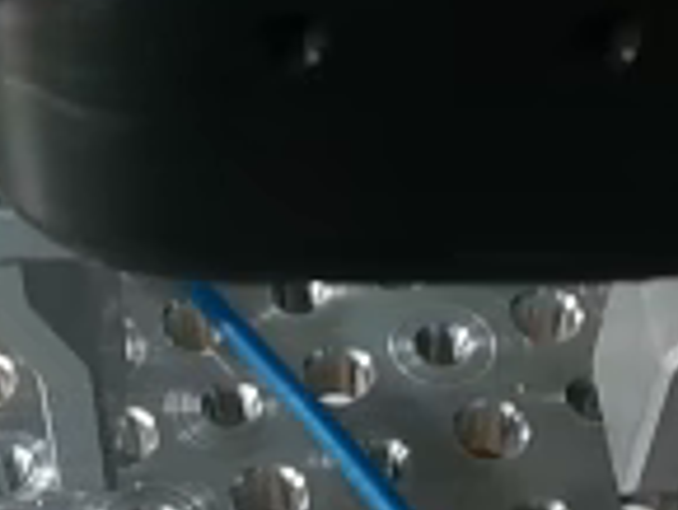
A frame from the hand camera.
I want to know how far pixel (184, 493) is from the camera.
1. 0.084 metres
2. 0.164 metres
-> 2. 0.164 metres
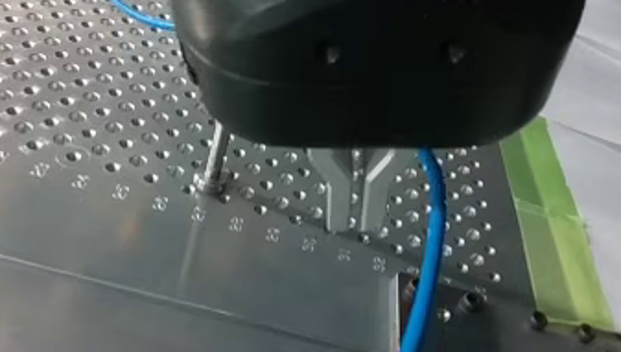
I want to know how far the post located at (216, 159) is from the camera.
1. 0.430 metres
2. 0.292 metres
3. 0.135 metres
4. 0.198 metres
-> 2. 0.292 metres
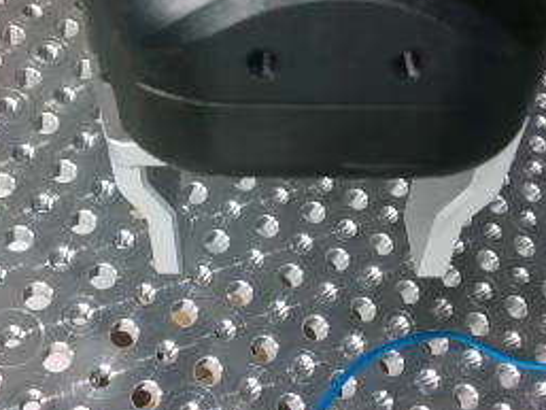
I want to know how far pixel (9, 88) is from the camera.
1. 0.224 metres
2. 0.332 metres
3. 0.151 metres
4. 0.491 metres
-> 1. 0.224 metres
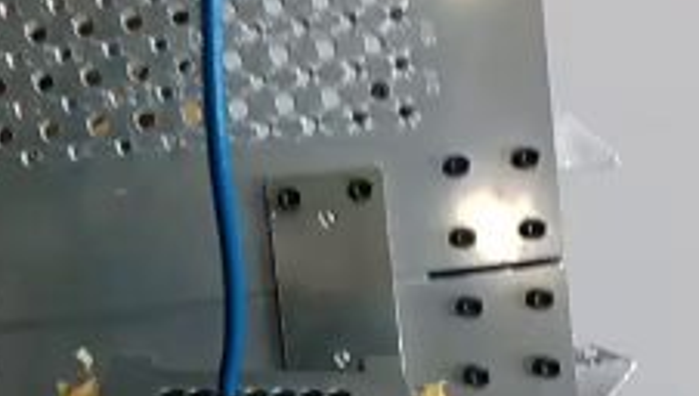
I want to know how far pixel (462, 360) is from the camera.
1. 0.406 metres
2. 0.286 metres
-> 1. 0.406 metres
